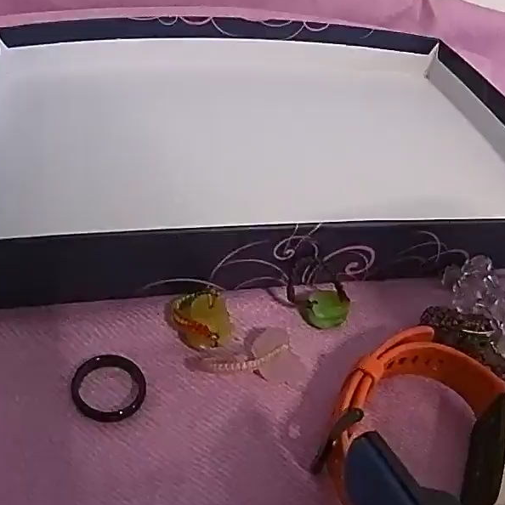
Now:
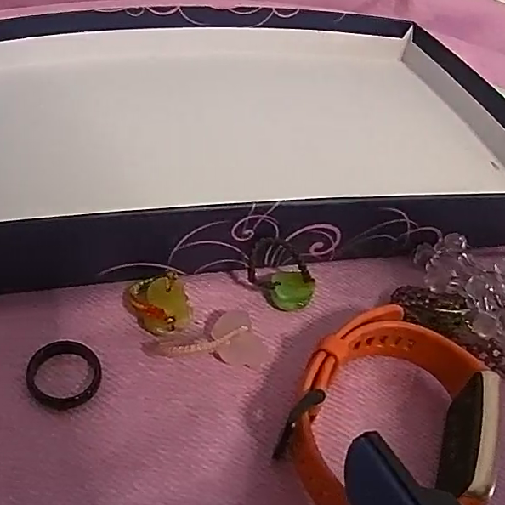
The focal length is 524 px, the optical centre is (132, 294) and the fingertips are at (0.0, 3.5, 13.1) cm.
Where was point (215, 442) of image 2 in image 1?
[256, 457]
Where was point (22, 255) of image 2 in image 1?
[65, 268]
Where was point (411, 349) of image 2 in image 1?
[440, 369]
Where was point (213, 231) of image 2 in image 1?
[256, 250]
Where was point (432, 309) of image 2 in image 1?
[459, 329]
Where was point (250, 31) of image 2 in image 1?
[280, 44]
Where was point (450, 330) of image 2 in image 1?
[476, 351]
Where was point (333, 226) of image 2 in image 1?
[369, 247]
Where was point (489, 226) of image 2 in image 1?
out of view
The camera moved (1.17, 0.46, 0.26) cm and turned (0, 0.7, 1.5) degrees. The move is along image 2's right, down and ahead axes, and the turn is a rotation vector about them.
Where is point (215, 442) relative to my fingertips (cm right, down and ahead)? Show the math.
In image 1: (256, 457)
Lens distortion: too large to triangulate
Depth by eye ≈ 13.7 cm
Right of the camera = (x - centre x) × depth / focal length = (215 - 132) × 13.7 / 524 = 2.2 cm
Down from the camera = (y - centre y) × depth / focal length = (442 - 294) × 13.7 / 524 = 3.9 cm
Offset = (right, down, depth) - fingertips = (2.2, 3.9, 13.7) - (0.0, 3.5, 13.1) = (2.2, 0.4, 0.6) cm
If I closed now, would that point be between the fingertips? maybe
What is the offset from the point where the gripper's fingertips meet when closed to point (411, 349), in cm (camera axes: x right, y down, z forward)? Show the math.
In image 1: (440, 369)
Lens distortion: too large to triangulate
Depth by eye ≈ 14.6 cm
Right of the camera ≈ 8.7 cm
Down from the camera ≈ 1.7 cm
Offset = (right, down, depth) - fingertips = (8.7, 1.7, 14.6) - (0.0, 3.5, 13.1) = (8.7, -1.8, 1.5) cm
If I closed now, would that point be between the fingertips? no
